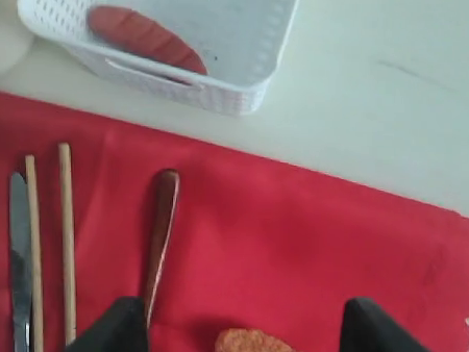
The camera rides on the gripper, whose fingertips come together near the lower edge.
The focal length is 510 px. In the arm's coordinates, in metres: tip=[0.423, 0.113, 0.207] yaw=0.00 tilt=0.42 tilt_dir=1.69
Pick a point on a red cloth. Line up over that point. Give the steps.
Red cloth: pixel (277, 243)
Where the gripper would land: (254, 265)
Gap right in the picture ≈ 0.016 m
Gap up in the picture ≈ 0.015 m
Picture right, in the arm's axes = (cos(yaw), sin(yaw)) = (cos(0.00), sin(0.00)) = (1.000, 0.000)
Picture up, in the arm's axes = (-sin(yaw), cos(yaw)) = (0.000, 1.000)
Move = gap right × picture right + gap up × picture up = 0.016 × (1.000, 0.000) + 0.015 × (0.000, 1.000) = (0.016, 0.015) m
Target = tip + move = (0.423, 0.113) + (0.016, 0.015) = (0.439, 0.128) m
Length of the move = √(0.016² + 0.015²) = 0.022 m
Lined up to begin with (within 0.02 m)? 0.022 ≥ 0.02, so no
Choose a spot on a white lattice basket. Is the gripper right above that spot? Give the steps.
White lattice basket: pixel (230, 9)
Where the gripper would land: (254, 265)
Gap right in the picture ≈ -0.020 m
Gap up in the picture ≈ 0.180 m
Picture right, in the arm's axes = (cos(yaw), sin(yaw)) = (cos(0.00), sin(0.00)) = (1.000, 0.000)
Picture up, in the arm's axes = (-sin(yaw), cos(yaw)) = (0.000, 1.000)
Move = gap right × picture right + gap up × picture up = -0.020 × (1.000, 0.000) + 0.180 × (0.000, 1.000) = (-0.020, 0.180) m
Target = tip + move = (0.423, 0.113) + (-0.020, 0.180) = (0.403, 0.293) m
Length of the move = √((-0.020)² + 0.180²) = 0.181 m
Lined up (within 0.02 m)? 0.181 ≥ 0.02, so no
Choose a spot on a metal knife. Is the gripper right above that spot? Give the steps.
Metal knife: pixel (20, 218)
Where the gripper would land: (254, 265)
Gap right in the picture ≈ -0.157 m
Gap up in the picture ≈ 0.029 m
Picture right, in the arm's axes = (cos(yaw), sin(yaw)) = (cos(0.00), sin(0.00)) = (1.000, 0.000)
Picture up, in the arm's axes = (-sin(yaw), cos(yaw)) = (0.000, 1.000)
Move = gap right × picture right + gap up × picture up = -0.157 × (1.000, 0.000) + 0.029 × (0.000, 1.000) = (-0.157, 0.029) m
Target = tip + move = (0.423, 0.113) + (-0.157, 0.029) = (0.266, 0.142) m
Length of the move = √((-0.157)² + 0.029²) = 0.160 m
Lined up (within 0.02 m)? 0.160 ≥ 0.02, so no
